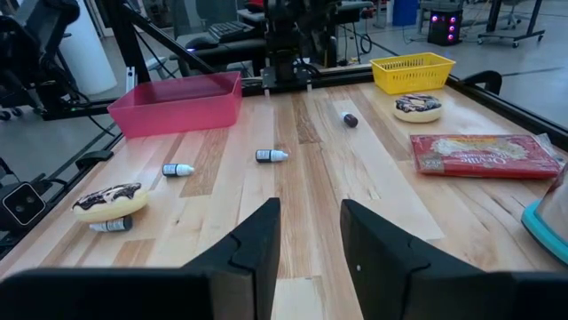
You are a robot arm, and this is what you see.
forward end effector travel left to the red packet at (484, 153) - 27 cm.
gripper lateral delta to the red packet at (484, 153) - 26 cm to the right.
